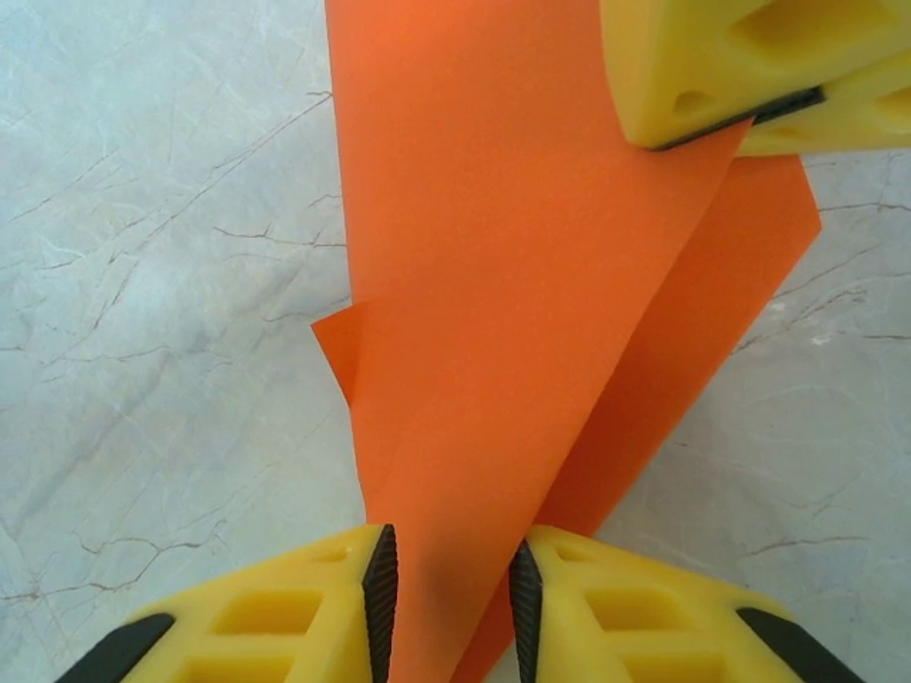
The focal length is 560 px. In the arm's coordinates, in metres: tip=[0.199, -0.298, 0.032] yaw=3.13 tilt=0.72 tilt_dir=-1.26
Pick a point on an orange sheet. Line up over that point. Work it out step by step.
Orange sheet: pixel (517, 238)
Where the gripper would land: (455, 552)
Error right in the image ≈ 0.013 m
Error up in the image ≈ 0.050 m
Image right, in the arm's axes = (cos(yaw), sin(yaw)) = (cos(3.13), sin(3.13)) = (-1.000, 0.012)
Image up, in the arm's axes = (-sin(yaw), cos(yaw)) = (-0.012, -1.000)
Move = error right * image right + error up * image up = 0.013 * (-1.000, 0.012) + 0.050 * (-0.012, -1.000) = (-0.014, -0.050) m
Goal = tip + move = (0.199, -0.298) + (-0.014, -0.050) = (0.185, -0.348) m
Length of the move = sqrt((-0.014)^2 + (-0.050)^2) = 0.052 m
Lined up already (within 0.02 m)? 0.052 >= 0.02, so no
